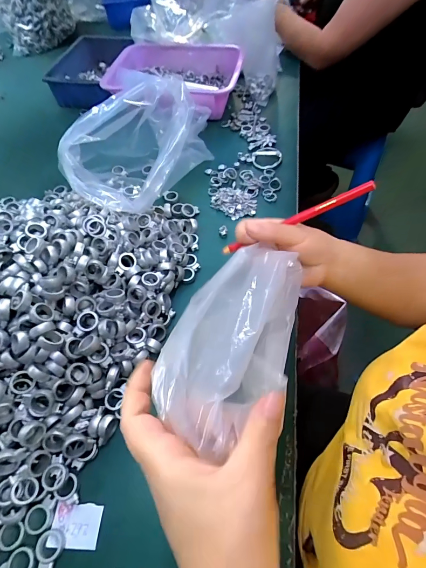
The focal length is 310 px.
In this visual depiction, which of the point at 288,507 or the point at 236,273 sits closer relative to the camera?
the point at 236,273

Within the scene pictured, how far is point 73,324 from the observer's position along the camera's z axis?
1.303 feet

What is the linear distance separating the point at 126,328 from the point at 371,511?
308mm

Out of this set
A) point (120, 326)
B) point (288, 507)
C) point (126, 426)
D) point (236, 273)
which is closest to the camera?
point (126, 426)

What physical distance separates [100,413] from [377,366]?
0.309 meters

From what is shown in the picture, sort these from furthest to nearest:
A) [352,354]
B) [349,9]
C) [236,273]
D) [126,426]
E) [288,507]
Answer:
[352,354] > [349,9] > [288,507] > [236,273] > [126,426]

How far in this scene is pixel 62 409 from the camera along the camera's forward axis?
36.4cm

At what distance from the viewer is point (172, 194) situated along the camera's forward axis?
585mm

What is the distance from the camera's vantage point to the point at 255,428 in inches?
6.94

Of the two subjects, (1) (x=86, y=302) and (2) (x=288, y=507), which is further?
(1) (x=86, y=302)

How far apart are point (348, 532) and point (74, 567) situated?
0.273 meters

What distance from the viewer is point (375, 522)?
199 millimetres

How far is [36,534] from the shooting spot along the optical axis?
0.322m

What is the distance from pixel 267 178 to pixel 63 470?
551 millimetres

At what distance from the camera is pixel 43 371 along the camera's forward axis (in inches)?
13.95

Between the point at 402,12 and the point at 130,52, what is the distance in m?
0.612

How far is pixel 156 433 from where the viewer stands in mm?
180

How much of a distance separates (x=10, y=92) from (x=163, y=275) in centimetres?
78.9

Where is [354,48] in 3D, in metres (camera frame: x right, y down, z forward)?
(0.329, -0.548, 0.720)

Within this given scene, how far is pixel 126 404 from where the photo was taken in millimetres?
192

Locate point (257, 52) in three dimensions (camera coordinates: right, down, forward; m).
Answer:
(0.106, -0.552, 0.739)

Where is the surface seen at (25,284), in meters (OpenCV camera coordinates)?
(-0.231, 0.000, 0.381)

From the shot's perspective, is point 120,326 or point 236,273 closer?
point 236,273
